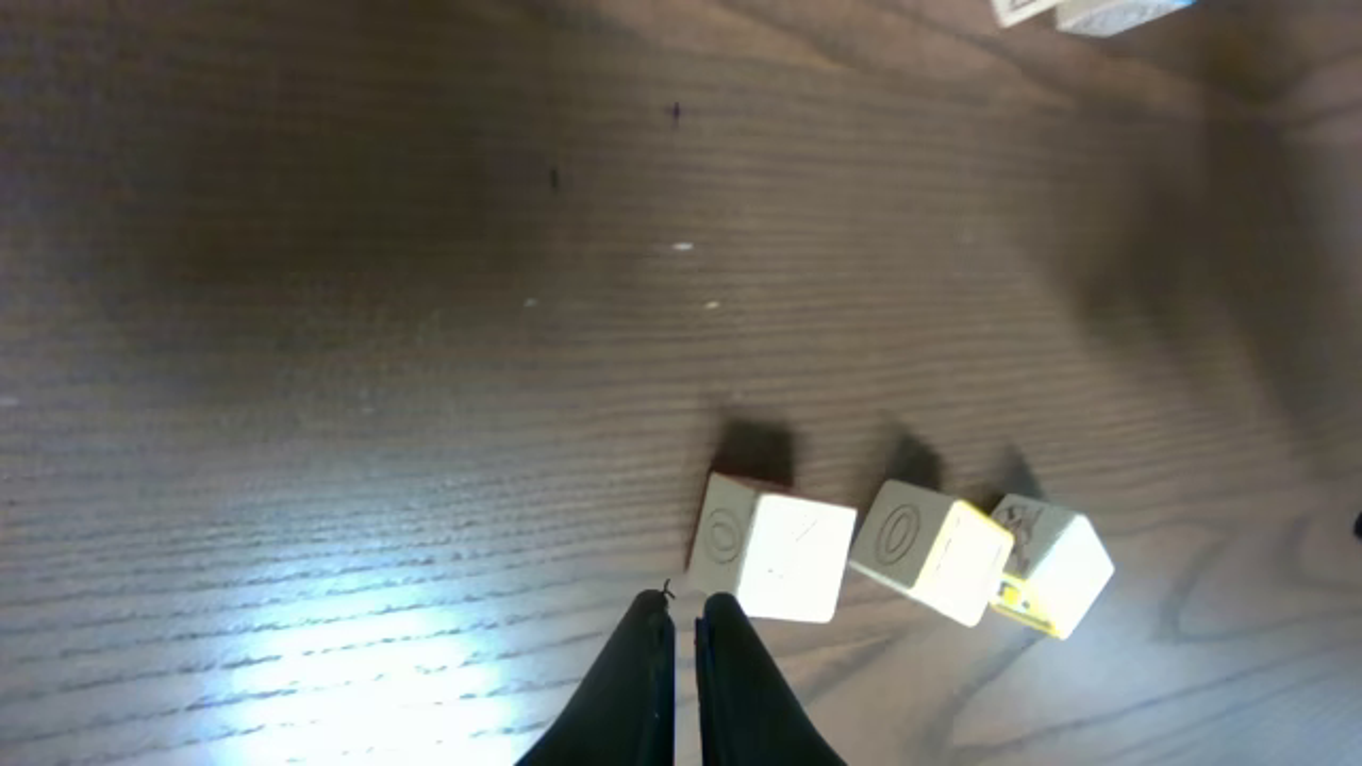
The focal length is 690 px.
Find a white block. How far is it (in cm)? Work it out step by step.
Position in the image: (1060, 567)
Edge pixels: (1021, 619), (1067, 509)
Size in pixels = √((1067 - 1021)² + (619 - 509)²) = 119 px
Physical size ≈ 3.9 cm
Distance from the camera = focal length · physical size / size in pixels = 690 · 3.9 / 119 = 22.6 cm
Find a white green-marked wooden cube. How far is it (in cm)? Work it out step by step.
Position in the image: (928, 545)
Edge pixels: (909, 596), (957, 501)
Size in pixels = √((957 - 909)² + (596 - 501)²) = 106 px
Physical size ≈ 3.0 cm
Distance from the camera = focal length · physical size / size in pixels = 690 · 3.0 / 106 = 19.5 cm
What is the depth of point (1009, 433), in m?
0.249
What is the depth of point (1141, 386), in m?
0.282
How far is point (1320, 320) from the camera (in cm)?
34.2
